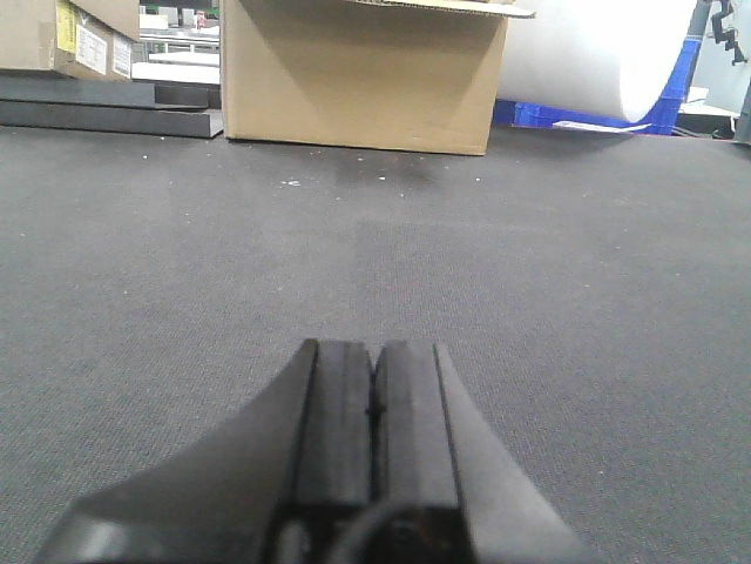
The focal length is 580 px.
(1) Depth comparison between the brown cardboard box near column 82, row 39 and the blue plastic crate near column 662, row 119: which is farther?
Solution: the blue plastic crate
